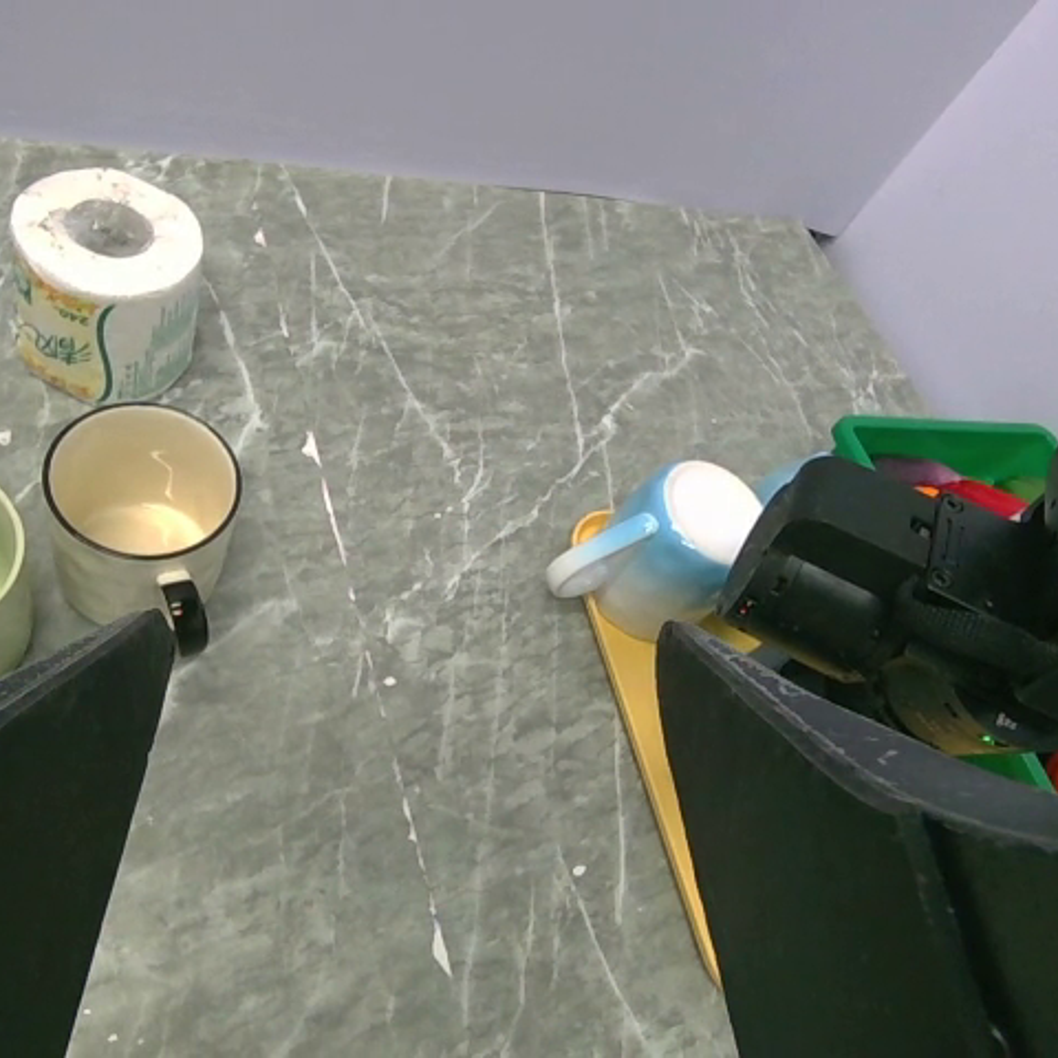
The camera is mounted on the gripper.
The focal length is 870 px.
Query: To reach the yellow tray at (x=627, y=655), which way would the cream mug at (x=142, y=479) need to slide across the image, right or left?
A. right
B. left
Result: A. right
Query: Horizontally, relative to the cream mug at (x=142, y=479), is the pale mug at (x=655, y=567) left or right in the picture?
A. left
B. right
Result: B. right
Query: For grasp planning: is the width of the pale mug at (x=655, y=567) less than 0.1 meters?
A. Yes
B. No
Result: A. Yes
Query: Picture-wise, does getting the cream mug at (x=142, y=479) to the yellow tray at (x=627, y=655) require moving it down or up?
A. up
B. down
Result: B. down
